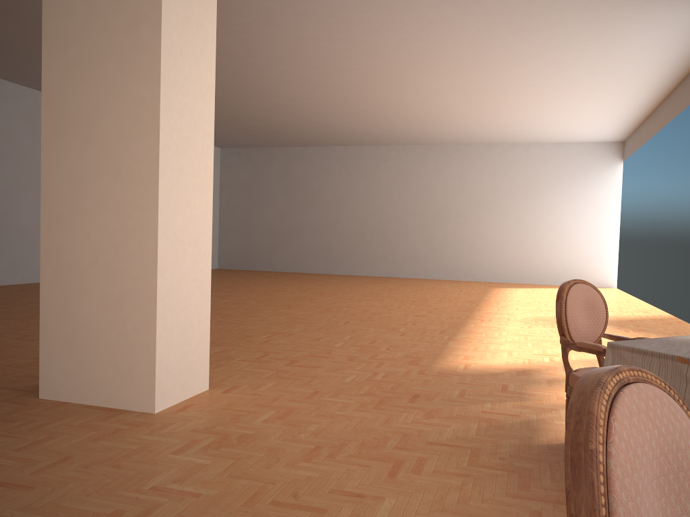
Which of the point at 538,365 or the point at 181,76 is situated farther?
the point at 538,365

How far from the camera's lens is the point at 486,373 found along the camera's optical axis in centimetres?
514

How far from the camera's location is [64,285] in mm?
3880

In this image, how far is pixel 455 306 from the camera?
10.4 m

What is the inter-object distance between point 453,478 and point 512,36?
23.3 feet

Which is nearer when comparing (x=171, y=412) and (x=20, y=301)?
(x=171, y=412)

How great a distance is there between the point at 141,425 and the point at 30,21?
283 inches

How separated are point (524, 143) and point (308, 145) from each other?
641 cm

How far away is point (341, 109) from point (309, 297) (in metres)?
4.57

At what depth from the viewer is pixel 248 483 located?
2716mm

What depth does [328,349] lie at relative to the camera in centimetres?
603

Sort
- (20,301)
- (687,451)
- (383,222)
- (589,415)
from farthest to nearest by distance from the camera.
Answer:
(383,222) → (20,301) → (687,451) → (589,415)

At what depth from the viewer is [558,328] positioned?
3.35 metres

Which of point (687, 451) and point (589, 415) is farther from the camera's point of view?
point (687, 451)

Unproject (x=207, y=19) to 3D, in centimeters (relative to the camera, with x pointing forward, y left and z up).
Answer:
(411, 94, 169)

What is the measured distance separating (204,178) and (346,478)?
2.32 m

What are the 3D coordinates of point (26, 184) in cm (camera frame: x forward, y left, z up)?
(1221, 651, 166)

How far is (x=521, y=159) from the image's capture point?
17002mm

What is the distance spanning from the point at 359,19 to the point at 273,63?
2.52m

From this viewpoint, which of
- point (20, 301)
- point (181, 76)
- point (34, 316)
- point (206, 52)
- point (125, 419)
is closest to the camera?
point (125, 419)

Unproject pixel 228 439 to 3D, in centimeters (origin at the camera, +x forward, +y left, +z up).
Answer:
(329, 64, -96)

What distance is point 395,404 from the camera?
4080mm

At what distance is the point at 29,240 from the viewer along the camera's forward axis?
40.5ft
